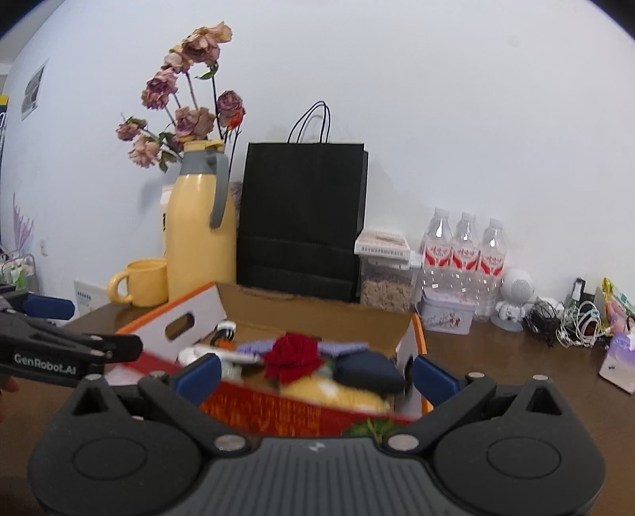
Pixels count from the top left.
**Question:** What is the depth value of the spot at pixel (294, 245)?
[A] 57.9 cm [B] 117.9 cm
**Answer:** A

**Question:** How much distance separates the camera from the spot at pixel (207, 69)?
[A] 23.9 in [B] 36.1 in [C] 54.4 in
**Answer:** A

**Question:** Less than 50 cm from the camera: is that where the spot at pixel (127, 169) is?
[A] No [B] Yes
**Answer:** A

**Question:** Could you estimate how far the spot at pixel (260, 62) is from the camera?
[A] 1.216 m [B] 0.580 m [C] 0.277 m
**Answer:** B

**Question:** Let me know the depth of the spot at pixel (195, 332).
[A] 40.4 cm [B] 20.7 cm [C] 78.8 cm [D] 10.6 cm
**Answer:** A

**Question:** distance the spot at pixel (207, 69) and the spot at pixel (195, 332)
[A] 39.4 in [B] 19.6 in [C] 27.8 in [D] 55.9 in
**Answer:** C

